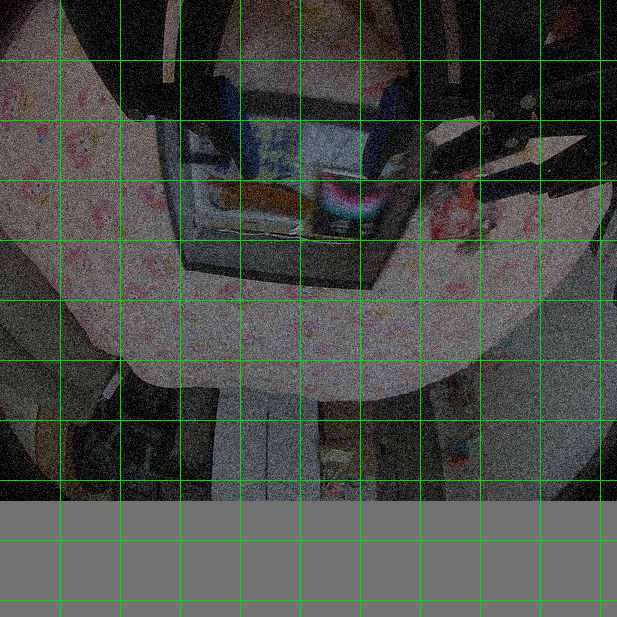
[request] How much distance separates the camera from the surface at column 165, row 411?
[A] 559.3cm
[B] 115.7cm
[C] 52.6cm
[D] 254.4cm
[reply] B
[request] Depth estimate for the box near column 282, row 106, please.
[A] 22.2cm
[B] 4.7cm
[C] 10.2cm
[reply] A
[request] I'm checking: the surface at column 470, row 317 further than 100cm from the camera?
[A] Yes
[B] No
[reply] B
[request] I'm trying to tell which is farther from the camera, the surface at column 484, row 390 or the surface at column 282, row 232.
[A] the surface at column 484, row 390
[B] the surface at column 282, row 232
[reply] A
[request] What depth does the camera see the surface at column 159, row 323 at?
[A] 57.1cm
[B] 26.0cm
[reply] A
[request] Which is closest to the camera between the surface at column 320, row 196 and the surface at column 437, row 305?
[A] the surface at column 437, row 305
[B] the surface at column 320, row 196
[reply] B
